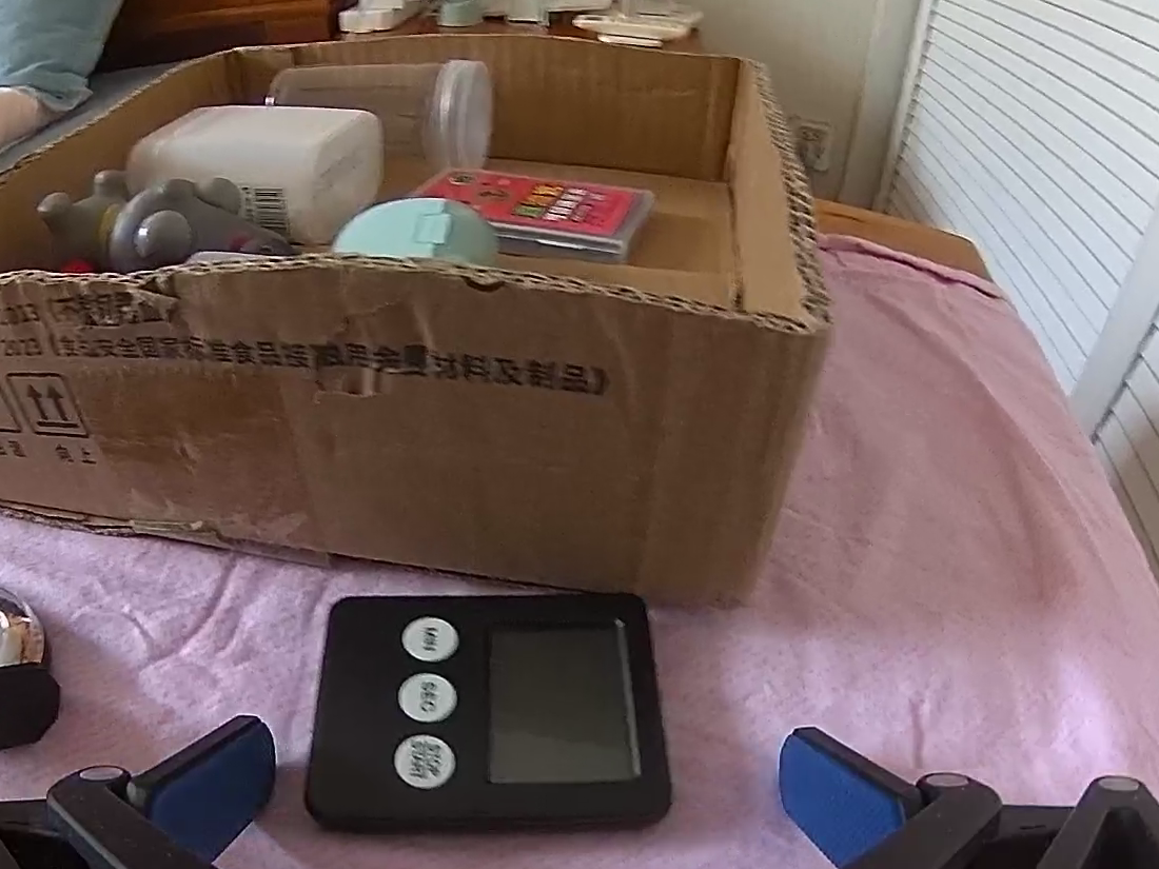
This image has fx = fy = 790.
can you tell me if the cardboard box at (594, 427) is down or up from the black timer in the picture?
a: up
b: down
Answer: a: up
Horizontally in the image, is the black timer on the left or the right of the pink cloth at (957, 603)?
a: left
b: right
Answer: a: left
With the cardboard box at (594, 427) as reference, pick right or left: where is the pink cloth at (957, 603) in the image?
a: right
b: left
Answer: a: right
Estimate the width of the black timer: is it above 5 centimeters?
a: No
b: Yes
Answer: b: Yes
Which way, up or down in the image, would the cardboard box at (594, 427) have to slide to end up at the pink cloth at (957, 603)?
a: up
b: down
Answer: b: down
